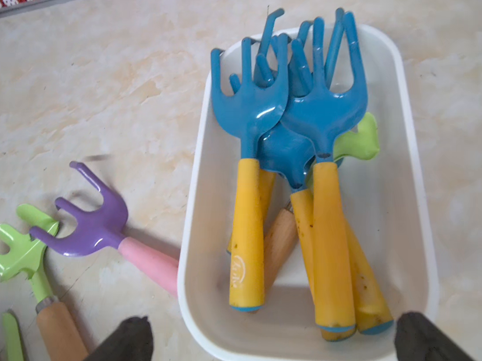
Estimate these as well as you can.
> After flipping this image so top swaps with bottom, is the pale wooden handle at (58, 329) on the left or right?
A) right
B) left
B)
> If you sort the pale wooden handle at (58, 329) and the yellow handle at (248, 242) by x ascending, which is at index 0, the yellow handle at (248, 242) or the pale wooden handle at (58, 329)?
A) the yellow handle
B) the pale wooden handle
B)
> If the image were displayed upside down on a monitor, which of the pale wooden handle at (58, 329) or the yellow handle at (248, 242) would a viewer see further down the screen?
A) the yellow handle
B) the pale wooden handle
A)
